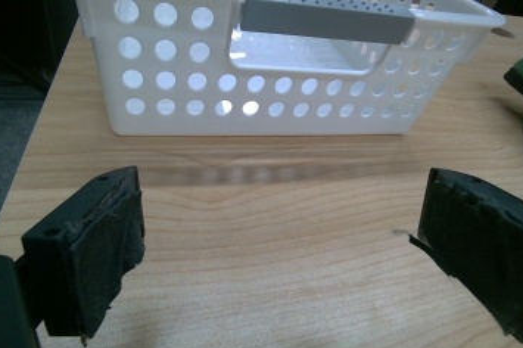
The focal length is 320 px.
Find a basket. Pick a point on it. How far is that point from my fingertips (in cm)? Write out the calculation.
Where the fingertips would meet: at (278, 195), depth ≈ 11.2 cm
Basket: at (217, 67), depth ≈ 15.1 cm
Ahead = object depth − fingertip depth = 15.1 − 11.2 = 3.9 cm
Right of the fingertips ≈ -2.5 cm
Down from the fingertips ≈ -5.8 cm
Distance = √(ahead² + right² + down²) = √(3.9² + (-2.5)² + (-5.8)²) = 7.4 cm
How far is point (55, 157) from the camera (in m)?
0.157
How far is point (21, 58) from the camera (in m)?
1.146
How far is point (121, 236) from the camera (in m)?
0.079
